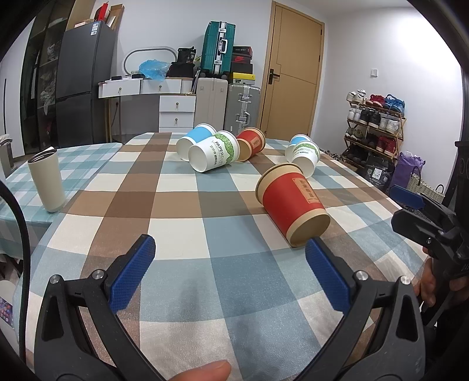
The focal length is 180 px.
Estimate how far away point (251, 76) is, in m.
1.809
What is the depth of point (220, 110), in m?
1.758
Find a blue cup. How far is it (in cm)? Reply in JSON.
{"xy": [202, 131], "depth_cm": 40.4}
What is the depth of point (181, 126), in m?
1.784
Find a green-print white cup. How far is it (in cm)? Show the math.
Position in the image: (219, 150)
Opposite edges: (189, 159), (238, 142)
Size in the image = √((238 - 189)² + (159 - 142)²) = 52 px
True size ≈ 10.5 cm
Distance = focal length × true size / size in the image = 180 × 10.5 / 52 = 36.3 cm
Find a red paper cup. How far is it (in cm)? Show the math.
Position in the image: (284, 192)
Opposite edges: (270, 217), (313, 190)
Size in the image = √((313 - 270)² + (217 - 190)²) = 51 px
True size ≈ 6.4 cm
Distance = focal length × true size / size in the image = 180 × 6.4 / 51 = 22.6 cm
